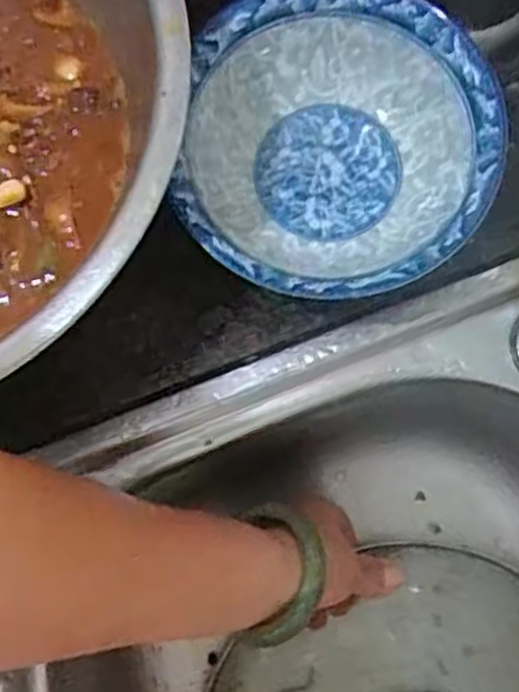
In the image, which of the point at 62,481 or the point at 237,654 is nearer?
the point at 62,481

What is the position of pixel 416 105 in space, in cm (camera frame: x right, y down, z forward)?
(7.6, -11.7, 37.1)

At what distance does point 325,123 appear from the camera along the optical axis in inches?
15.12

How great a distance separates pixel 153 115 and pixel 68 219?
81 mm

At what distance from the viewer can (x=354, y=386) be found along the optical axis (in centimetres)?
37.3

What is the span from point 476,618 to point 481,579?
0.080 ft

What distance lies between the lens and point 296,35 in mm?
368

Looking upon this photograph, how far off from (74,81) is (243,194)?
9.9 centimetres

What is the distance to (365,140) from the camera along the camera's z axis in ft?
1.247

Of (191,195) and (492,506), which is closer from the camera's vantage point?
(191,195)

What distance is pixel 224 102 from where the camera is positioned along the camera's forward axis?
373 mm

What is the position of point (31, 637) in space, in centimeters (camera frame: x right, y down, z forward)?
(-8.1, 10.3, 27.5)

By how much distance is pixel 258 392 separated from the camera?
1.207ft

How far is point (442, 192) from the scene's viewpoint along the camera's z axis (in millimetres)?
354

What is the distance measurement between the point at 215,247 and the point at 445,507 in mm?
255

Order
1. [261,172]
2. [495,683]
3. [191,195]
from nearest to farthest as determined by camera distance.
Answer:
1. [191,195]
2. [261,172]
3. [495,683]

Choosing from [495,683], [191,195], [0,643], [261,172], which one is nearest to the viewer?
[0,643]

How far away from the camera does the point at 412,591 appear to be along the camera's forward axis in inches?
18.93

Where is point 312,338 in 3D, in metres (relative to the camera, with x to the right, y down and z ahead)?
(0.026, -0.003, 0.372)

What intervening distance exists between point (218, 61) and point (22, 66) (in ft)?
0.322

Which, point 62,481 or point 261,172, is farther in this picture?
point 261,172

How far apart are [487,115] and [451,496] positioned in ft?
0.820

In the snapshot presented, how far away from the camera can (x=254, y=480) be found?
0.478 m
